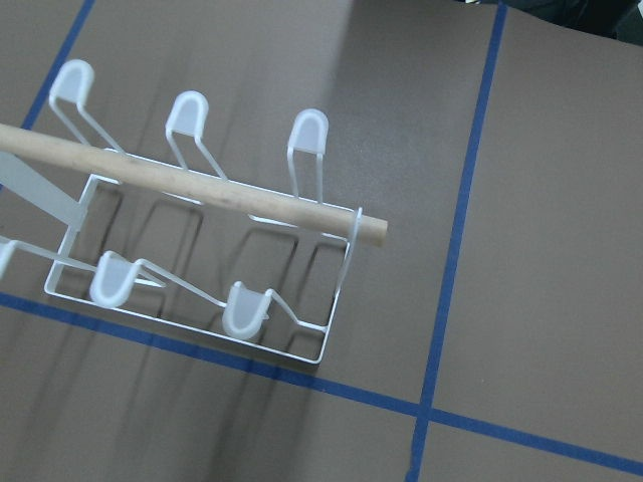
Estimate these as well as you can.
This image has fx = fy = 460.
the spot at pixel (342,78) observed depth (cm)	47.2
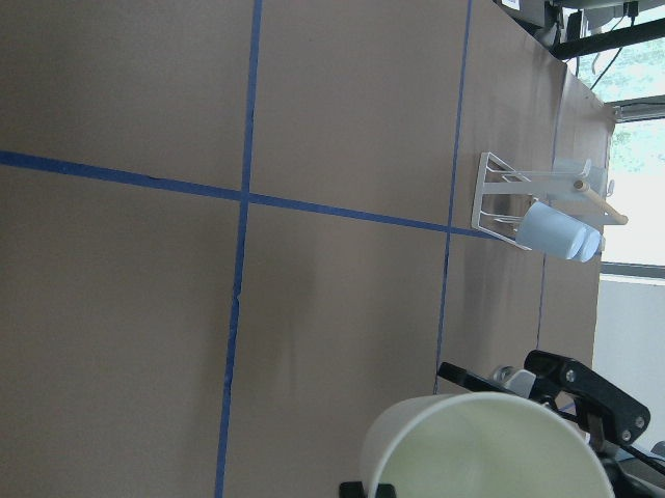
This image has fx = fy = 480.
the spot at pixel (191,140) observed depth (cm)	44.8
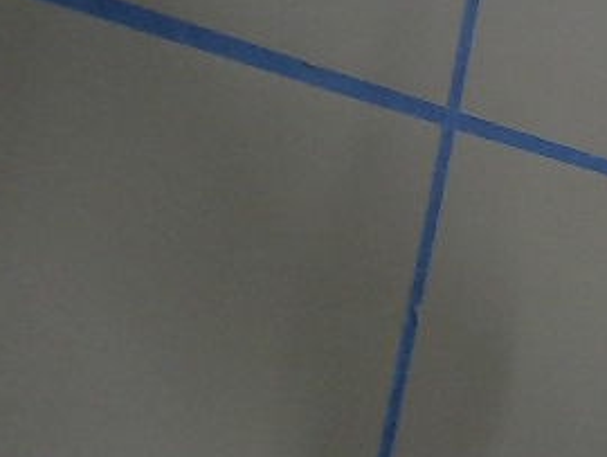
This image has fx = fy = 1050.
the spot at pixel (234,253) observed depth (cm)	48.9
